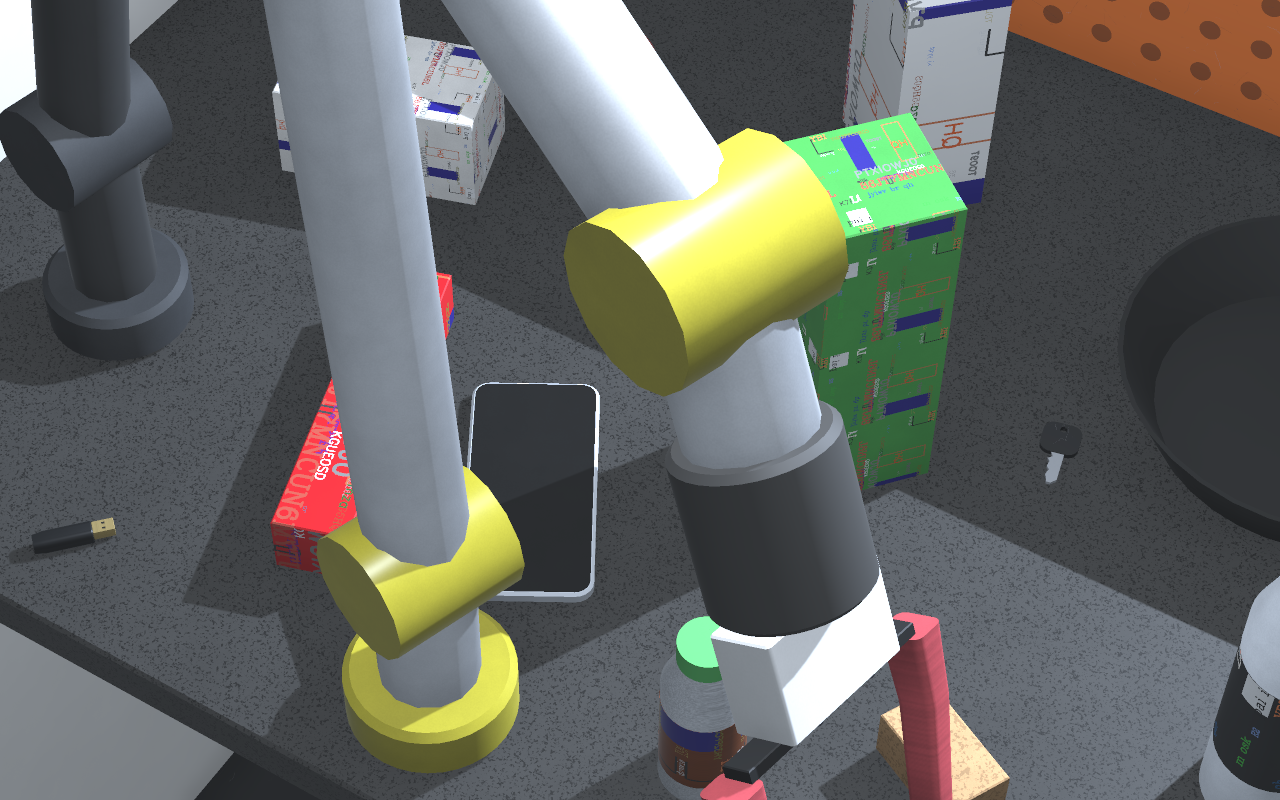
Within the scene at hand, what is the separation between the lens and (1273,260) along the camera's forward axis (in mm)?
1549

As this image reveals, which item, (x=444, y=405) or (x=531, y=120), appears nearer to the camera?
(x=531, y=120)

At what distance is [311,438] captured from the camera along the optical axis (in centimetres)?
143.2

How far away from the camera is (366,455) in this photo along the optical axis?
118.6cm

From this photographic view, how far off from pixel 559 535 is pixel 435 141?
0.28 meters

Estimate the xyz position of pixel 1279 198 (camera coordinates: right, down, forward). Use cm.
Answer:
(39.5, -12.5, 161.6)

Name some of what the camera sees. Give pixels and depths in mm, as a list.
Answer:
- phone (542, 480): 1454 mm
- key (1059, 446): 1481 mm

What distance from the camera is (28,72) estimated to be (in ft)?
5.29

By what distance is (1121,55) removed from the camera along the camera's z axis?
5.501 feet

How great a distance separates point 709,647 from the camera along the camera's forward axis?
4.122 feet

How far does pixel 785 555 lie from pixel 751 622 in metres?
0.03

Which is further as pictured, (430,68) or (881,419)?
(430,68)

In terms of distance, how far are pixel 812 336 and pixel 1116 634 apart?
23.1cm

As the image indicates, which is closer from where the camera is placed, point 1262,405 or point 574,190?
point 574,190

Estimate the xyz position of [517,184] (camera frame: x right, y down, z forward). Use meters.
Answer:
(-0.076, -0.133, 1.617)

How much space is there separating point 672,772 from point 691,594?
0.13 metres

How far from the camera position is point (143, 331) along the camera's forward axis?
150.2 centimetres

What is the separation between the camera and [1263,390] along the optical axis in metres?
1.51
